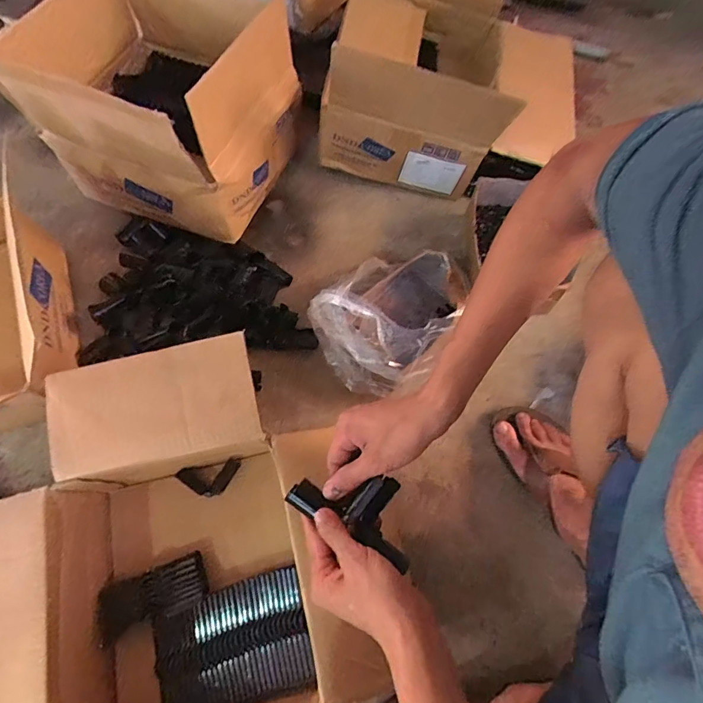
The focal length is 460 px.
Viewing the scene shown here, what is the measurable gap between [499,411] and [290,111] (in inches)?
24.59

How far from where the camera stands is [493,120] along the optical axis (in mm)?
702

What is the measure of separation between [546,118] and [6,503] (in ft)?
3.007

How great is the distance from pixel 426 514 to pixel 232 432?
31.0 centimetres

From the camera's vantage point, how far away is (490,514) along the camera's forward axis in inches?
27.26

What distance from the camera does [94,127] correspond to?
66.2 centimetres

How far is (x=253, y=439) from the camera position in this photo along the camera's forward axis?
1.910 feet

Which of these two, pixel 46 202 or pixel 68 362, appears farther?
pixel 46 202

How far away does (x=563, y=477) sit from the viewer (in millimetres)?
647

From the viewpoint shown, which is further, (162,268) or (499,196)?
(499,196)

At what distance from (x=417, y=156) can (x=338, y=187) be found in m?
0.177

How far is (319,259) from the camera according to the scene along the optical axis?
2.691 feet

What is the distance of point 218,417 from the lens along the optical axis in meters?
0.584

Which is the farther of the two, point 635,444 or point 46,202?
point 46,202

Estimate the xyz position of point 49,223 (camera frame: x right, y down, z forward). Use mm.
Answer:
(-564, -238, 865)

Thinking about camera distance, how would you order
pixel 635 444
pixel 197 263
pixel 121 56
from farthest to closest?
pixel 121 56, pixel 197 263, pixel 635 444

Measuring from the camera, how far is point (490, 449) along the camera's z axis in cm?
71.7

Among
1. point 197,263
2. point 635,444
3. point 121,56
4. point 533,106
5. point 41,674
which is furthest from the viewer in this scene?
point 121,56

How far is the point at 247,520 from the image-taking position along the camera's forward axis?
0.647m

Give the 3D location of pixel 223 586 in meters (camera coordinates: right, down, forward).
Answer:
(-0.173, 0.319, 0.629)

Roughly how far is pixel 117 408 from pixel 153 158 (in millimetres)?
359

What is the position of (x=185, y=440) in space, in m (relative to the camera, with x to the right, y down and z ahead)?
(-0.205, 0.110, 0.574)

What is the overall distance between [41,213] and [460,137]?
0.770m
